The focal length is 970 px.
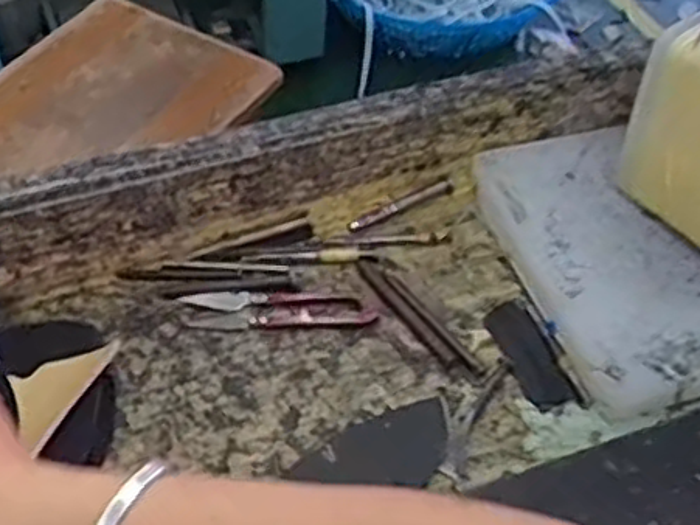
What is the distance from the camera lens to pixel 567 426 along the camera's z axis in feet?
1.800

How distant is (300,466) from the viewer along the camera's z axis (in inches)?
20.52

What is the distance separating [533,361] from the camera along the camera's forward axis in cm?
57.0

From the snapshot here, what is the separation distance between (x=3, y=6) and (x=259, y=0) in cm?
52.4

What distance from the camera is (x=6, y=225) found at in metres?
0.537

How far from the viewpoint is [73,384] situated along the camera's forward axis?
1.691 feet

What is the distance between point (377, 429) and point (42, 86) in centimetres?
72.8

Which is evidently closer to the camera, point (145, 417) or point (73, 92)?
point (145, 417)

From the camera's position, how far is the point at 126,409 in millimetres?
536

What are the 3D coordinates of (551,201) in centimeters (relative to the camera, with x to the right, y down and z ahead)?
(12.8, -3.9, 62.3)

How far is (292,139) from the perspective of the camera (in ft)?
1.911

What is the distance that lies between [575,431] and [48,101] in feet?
2.467

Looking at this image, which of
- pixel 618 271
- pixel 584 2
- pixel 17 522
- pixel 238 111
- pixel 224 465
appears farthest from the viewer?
pixel 584 2

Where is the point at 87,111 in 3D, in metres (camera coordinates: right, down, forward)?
(-0.288, -0.166, 1.056)

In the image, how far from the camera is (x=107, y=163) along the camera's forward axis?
0.548 m

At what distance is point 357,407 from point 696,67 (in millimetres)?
265

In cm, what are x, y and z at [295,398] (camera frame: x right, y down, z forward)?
(-3.1, 7.6, 54.5)

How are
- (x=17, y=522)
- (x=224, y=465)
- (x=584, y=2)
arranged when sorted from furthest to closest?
(x=584, y=2)
(x=224, y=465)
(x=17, y=522)

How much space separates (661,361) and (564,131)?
0.197m

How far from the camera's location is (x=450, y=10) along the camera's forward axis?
6.539ft

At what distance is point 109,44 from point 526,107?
26.05 inches

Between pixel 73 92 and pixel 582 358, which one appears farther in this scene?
pixel 73 92

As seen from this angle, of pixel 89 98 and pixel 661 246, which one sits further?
pixel 89 98
